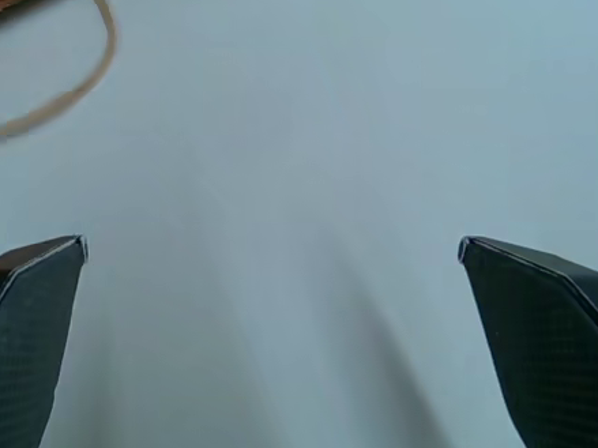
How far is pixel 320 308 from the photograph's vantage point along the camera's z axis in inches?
6.19

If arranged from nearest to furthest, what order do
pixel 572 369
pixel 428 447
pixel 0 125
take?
pixel 572 369
pixel 428 447
pixel 0 125

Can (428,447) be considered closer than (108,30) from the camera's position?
Yes

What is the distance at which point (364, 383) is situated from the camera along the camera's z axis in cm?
14.5

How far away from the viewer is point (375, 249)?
16.6 centimetres

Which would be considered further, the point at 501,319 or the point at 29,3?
the point at 29,3

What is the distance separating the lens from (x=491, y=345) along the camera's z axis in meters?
0.097

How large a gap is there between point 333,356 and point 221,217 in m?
0.057

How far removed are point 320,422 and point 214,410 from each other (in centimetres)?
2.8

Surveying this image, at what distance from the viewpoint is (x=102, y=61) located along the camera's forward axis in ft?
0.742

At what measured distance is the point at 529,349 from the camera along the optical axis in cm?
8.4

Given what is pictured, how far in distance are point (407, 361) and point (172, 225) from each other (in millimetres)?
84

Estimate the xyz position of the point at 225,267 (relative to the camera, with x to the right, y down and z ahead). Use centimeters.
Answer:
(-2.3, 1.3, 16.5)

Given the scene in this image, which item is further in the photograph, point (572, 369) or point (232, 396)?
point (232, 396)

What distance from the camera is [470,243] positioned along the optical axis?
0.346 ft

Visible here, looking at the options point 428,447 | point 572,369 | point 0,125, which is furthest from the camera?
point 0,125

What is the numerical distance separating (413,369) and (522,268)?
6.7 cm

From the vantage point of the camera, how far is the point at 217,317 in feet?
0.514

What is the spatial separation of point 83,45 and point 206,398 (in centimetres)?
17.2

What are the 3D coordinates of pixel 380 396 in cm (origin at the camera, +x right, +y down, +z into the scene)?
(2.1, 4.4, 14.3)

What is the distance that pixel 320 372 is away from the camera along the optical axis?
0.148 meters

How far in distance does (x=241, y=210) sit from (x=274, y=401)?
0.061 metres

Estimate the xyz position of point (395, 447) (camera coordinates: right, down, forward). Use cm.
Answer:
(2.3, 5.4, 13.6)
